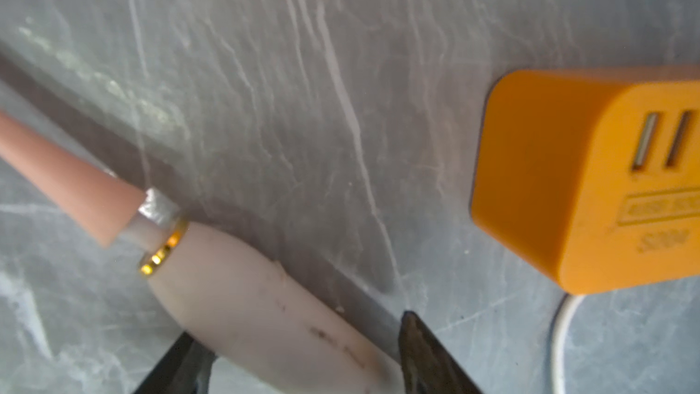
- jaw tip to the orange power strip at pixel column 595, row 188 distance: 8 cm
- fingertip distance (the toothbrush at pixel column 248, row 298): 3 cm
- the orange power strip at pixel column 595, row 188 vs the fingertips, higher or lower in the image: higher
